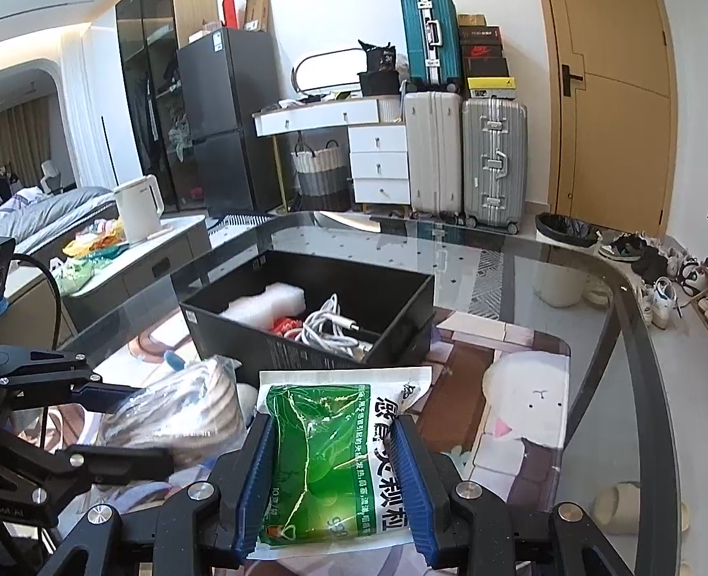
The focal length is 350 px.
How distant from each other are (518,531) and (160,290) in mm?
541

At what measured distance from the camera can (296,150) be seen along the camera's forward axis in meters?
2.247

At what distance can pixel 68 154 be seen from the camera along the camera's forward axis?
268.6 cm

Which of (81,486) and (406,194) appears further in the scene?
(406,194)

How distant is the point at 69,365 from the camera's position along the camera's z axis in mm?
163

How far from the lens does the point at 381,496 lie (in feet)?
0.305

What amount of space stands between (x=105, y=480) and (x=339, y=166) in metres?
2.226

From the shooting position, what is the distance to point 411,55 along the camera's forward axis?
5.201ft

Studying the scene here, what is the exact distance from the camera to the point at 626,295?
1.258 feet

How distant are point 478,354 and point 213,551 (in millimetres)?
281

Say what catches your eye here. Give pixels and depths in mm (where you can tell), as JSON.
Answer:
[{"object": "white cable", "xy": [334, 327]}, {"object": "printed mat", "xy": [517, 401], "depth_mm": 242}, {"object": "table", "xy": [602, 298], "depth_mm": 383}]

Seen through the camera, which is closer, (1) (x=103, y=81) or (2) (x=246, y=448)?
(2) (x=246, y=448)

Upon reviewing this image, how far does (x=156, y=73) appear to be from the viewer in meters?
2.148

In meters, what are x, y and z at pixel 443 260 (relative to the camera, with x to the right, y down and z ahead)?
(0.134, -0.043, 0.512)

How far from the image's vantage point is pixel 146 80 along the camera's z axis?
85.75 inches

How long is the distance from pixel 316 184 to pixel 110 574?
2.239m

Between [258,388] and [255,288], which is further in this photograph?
[255,288]

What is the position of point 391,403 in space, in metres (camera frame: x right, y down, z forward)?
(0.013, 0.040, 0.116)
